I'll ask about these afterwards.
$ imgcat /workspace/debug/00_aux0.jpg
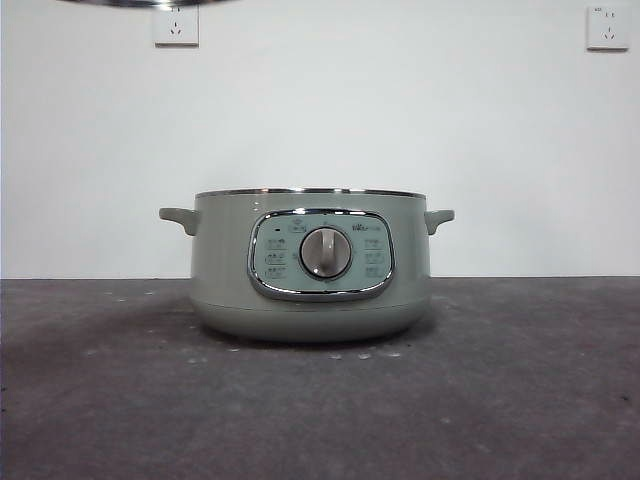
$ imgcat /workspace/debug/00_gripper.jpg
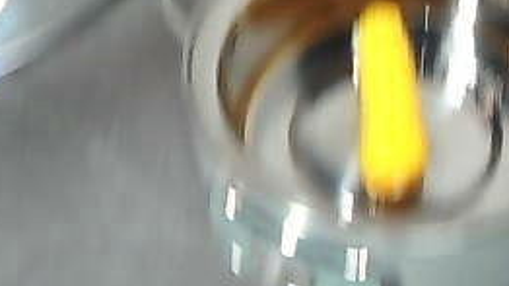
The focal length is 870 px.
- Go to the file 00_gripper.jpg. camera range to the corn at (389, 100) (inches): 21
